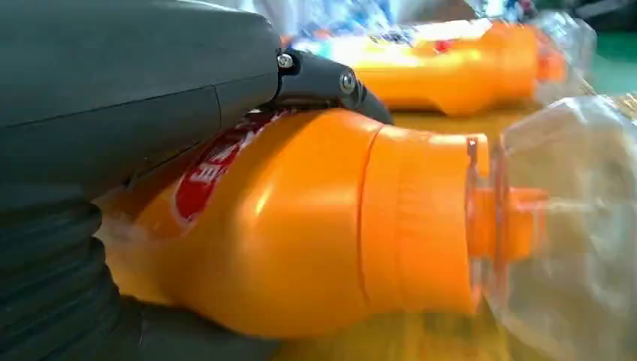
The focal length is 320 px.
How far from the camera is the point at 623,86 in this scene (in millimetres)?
331

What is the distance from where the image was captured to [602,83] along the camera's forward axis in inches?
13.67
